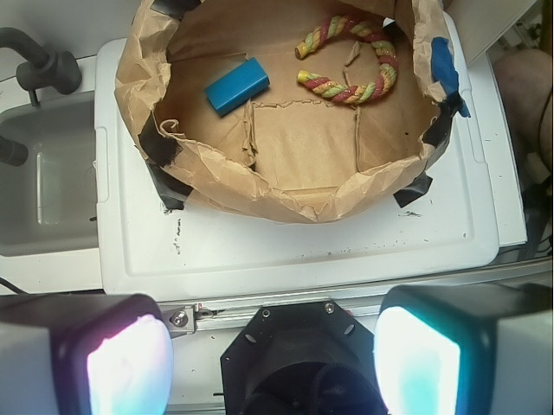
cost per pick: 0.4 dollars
Q: Next: point (477, 193) or point (150, 27), which is closer to the camera?
A: Point (150, 27).
Q: Please give distance of point (412, 101) from point (103, 245). I need it in centimetres.
A: 35.0cm.
Q: As seen in the photo, which lies farther from the camera: point (412, 101) or the grey sink at (48, 174)?
A: The grey sink at (48, 174).
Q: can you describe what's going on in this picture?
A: a brown paper bag with its top open sits on a white lid or board, with black tape around its edges. inside the bag are a small blue block-like object and a curved piece of red and yellow rope. there's a grey sink with a dark faucet on the left, and two gripper fingers with glowing lights at the bottom.
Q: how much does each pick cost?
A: 0.4 dollars
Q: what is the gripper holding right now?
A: nothing, it's empty
